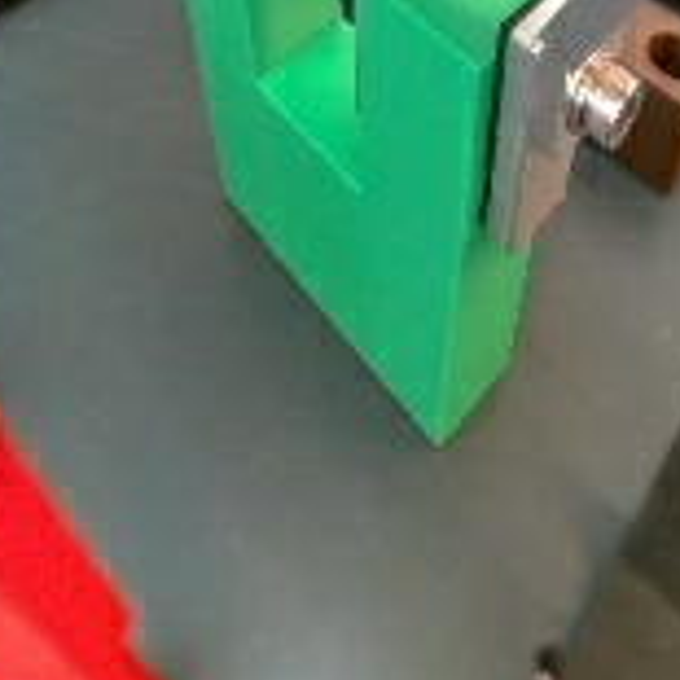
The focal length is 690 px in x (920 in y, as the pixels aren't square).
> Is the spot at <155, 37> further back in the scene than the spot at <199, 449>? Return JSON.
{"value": true}
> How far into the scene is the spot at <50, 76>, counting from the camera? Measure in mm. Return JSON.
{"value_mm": 264}
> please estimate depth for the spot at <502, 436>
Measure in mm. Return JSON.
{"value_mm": 190}
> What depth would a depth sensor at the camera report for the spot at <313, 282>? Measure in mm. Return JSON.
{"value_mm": 208}
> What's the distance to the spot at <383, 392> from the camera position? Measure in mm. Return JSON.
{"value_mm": 199}
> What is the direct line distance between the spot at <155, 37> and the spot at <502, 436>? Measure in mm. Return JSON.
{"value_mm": 180}
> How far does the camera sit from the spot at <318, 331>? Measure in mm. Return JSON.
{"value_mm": 209}
